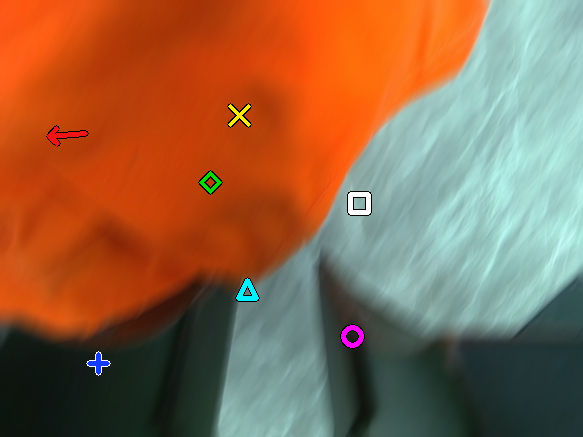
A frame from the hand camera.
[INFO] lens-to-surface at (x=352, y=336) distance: 72 millimeters
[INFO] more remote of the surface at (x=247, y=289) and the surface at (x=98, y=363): the surface at (x=247, y=289)
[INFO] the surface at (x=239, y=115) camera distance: 110 millimeters
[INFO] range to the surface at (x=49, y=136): 96 millimeters
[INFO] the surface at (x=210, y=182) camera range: 115 millimeters
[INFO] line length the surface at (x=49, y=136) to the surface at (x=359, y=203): 123 millimeters
